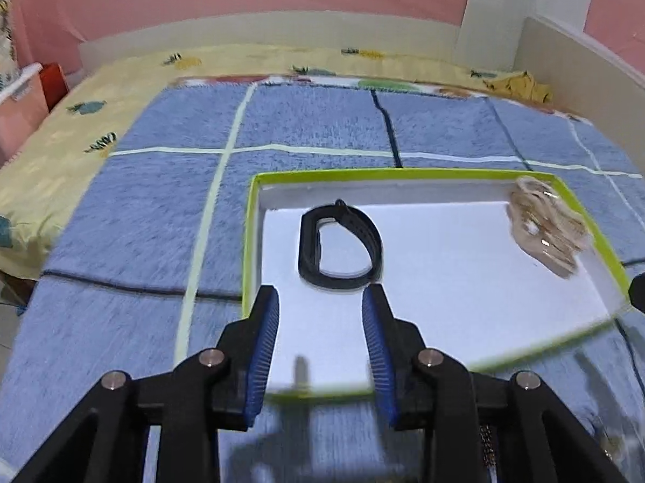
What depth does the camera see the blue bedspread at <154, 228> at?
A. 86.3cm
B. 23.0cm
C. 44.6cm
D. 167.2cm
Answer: B.
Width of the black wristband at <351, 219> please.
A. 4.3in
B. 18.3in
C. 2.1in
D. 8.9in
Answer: C.
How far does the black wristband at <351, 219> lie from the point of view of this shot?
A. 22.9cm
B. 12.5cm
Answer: A.
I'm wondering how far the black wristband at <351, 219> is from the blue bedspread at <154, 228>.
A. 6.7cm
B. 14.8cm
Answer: B.
